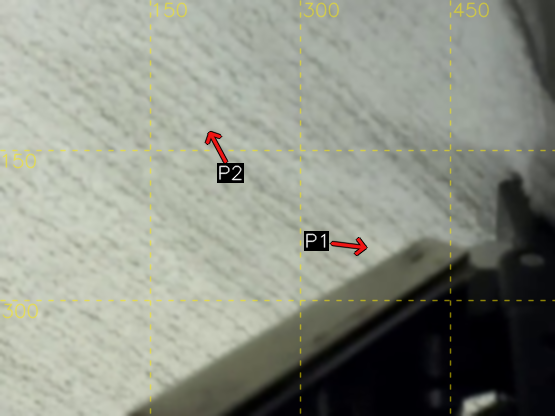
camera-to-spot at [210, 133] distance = 0.189 m.
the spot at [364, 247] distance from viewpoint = 0.187 m.
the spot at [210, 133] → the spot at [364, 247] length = 0.048 m.
